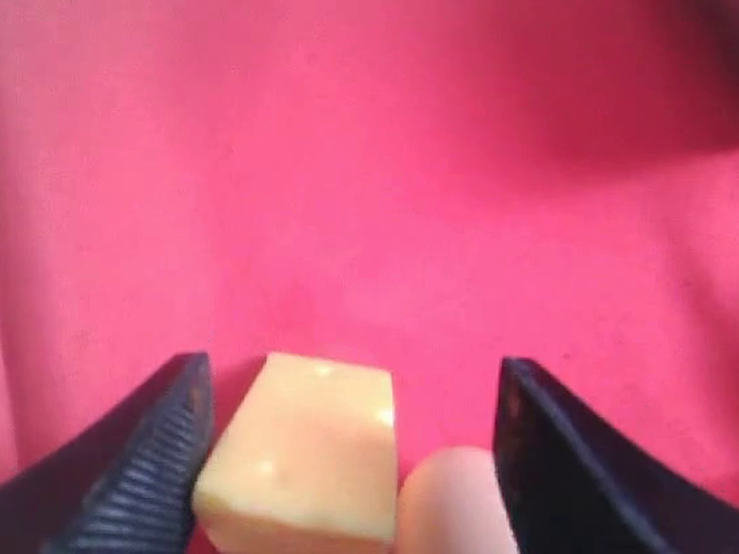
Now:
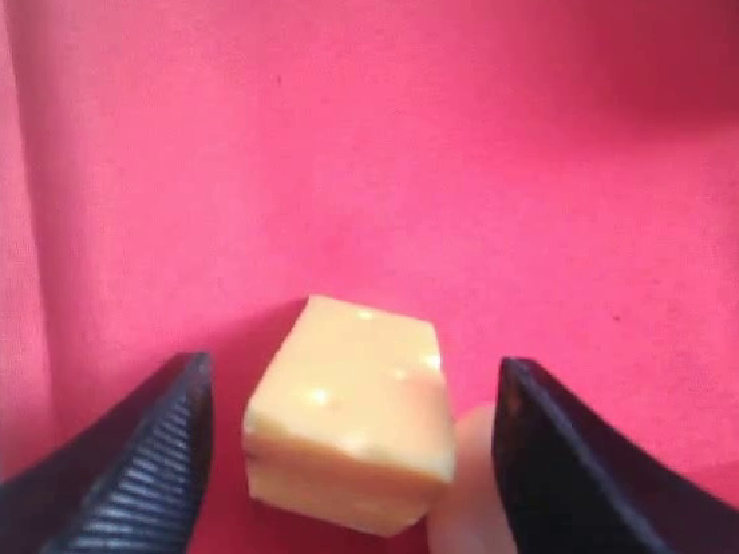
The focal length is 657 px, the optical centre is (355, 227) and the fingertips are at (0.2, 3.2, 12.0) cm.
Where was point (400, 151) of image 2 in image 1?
[349, 209]
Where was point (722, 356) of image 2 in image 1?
[668, 385]
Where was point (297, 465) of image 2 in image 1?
[249, 532]
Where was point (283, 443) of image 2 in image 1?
[232, 515]
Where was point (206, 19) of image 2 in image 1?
[155, 95]
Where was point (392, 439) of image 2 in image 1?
[339, 503]
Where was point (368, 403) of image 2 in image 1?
[314, 469]
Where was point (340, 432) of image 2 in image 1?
[287, 502]
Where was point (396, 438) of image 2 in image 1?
[343, 502]
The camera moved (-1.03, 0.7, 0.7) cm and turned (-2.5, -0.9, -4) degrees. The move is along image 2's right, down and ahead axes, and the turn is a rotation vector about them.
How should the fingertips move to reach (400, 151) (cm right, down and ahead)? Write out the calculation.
Same point in image 1: (349, 209)
Lens distortion: small
Corrected for the turn = (349, 209) rotated by (2.5, 0.9, 4) degrees = (362, 180)
Disparity in x = 362 - 400 = -38 px
Pixels from centre = 362 - 355 = 7 px
Depth = (focal length * move right - pixels from centre * move ahead) / disparity = (657 * (-1.03) - 7 * 0.7) / (-38) = (-676.71 - 4.9) / (-38) = -681.61 / (-38) = 17.9 cm
Right of the camera = (x - centre x) * depth / focal length = (400 - 355) * 17.9 / 657 = 1.2 cm
Down from the camera = (y - centre y) * depth / focal length = (151 - 227) * 17.9 / 657 = -2.1 cm
Offset = (right, down, depth) - fingertips = (1.2, -2.1, 17.9) - (0.2, 3.2, 12.0) = (1.0, -5.3, 5.9) cm
Would closing now pinch that exact spot? no
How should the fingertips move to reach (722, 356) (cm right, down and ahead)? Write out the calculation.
Same point in image 1: (668, 385)
Lens distortion: small
Corrected for the turn = (668, 385) rotated by (2.5, 0.9, 4) degrees = (667, 378)
Disparity in x = 667 - 722 = -55 px
Pixels from centre = 667 - 355 = 312 px
Depth = (focal length * move right - pixels from centre * move ahead) / disparity = (657 * (-1.03) - 312 * 0.7) / (-55) = (-676.71 - 218.4) / (-55) = -895.11 / (-55) = 16.3 cm
Right of the camera = (x - centre x) * depth / focal length = (722 - 355) * 16.3 / 657 = 9.1 cm
Down from the camera = (y - centre y) * depth / focal length = (356 - 227) * 16.3 / 657 = 3.2 cm
Offset = (right, down, depth) - fingertips = (9.1, 3.2, 16.3) - (0.2, 3.2, 12.0) = (8.9, 0.0, 4.3) cm
Would closing now pinch that exact spot? no
